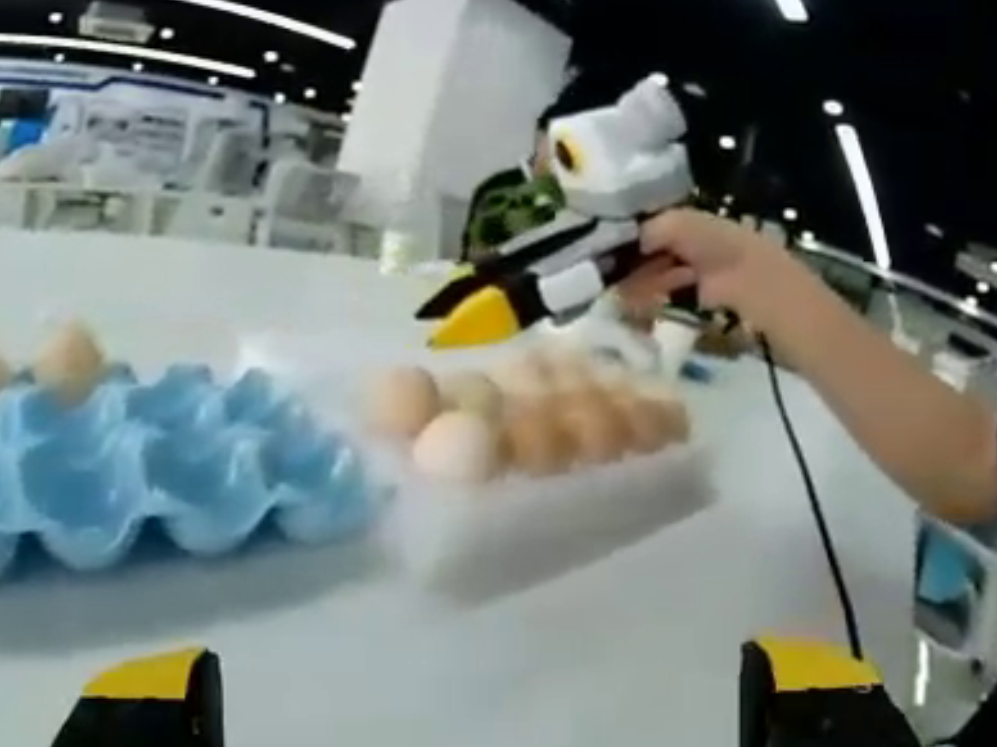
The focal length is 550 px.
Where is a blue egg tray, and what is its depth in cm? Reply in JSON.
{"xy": [191, 460], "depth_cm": 19.2}
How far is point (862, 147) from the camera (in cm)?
324.7
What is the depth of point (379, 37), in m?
3.500
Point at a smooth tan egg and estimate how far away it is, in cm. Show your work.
Position in the image: (456, 450)
Edges: (414, 446), (497, 446)
Size in pixels = 497 - 414 = 83 px
Real size ~ 3.6 cm
Distance from the camera = focal length * real size / size in pixels = 550 * 3.6 / 83 = 23.9 cm
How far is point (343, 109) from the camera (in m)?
5.109
